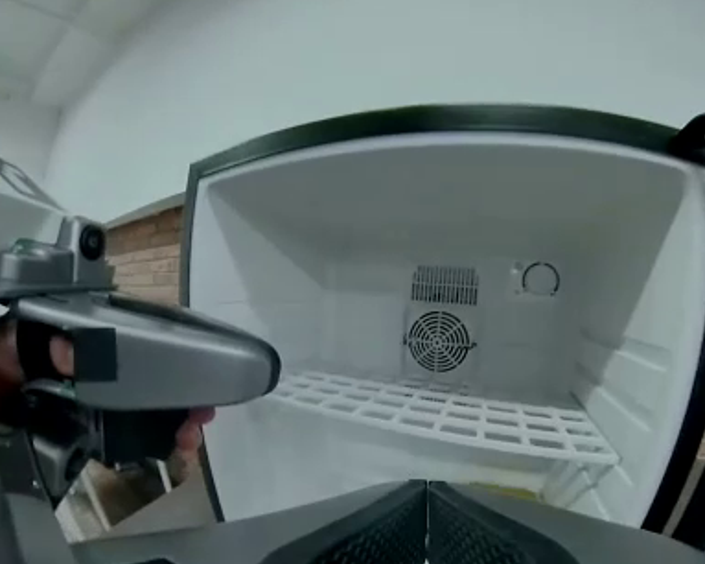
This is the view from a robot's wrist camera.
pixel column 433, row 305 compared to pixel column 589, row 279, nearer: pixel column 589, row 279
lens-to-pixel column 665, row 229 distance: 10.3 centimeters
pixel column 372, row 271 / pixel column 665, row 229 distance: 33.9 centimeters
